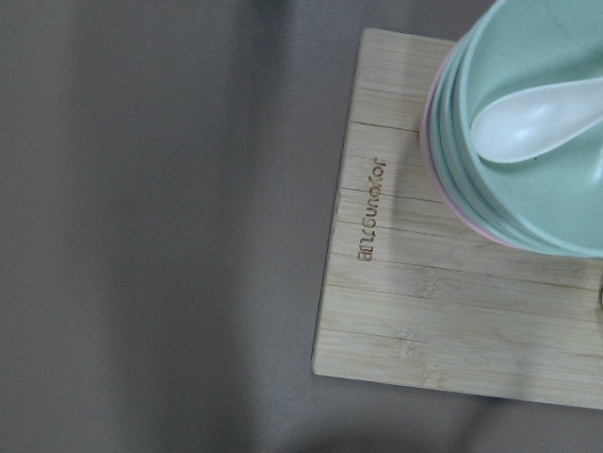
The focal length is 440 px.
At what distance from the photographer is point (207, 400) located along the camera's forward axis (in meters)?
0.320

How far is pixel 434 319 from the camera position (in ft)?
1.000

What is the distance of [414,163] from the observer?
0.296 m

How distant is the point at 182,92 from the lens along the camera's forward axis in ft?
0.998

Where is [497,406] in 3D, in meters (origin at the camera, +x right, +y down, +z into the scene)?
(0.146, 0.136, 0.326)

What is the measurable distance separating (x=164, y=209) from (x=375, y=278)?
6.15 inches

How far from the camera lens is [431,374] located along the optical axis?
308mm

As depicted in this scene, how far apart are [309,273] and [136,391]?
153 mm

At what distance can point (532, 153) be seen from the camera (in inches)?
8.93

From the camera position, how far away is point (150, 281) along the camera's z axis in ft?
1.026

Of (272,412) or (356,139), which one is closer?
(356,139)

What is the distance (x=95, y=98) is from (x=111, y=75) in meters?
0.020

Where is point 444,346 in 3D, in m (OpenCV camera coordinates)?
(0.100, 0.086, 0.306)

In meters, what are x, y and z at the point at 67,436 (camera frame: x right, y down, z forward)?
(-0.173, 0.155, 0.319)

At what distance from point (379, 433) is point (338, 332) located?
90mm

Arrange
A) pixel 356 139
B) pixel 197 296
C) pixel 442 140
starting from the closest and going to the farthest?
1. pixel 442 140
2. pixel 356 139
3. pixel 197 296

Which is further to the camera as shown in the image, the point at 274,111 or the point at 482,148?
the point at 274,111

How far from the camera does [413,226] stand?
299 millimetres

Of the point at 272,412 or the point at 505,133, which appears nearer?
the point at 505,133

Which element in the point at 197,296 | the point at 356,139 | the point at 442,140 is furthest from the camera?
the point at 197,296

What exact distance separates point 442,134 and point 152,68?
205 mm

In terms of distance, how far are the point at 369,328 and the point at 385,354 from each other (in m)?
0.022

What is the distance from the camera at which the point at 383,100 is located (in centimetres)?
29.3
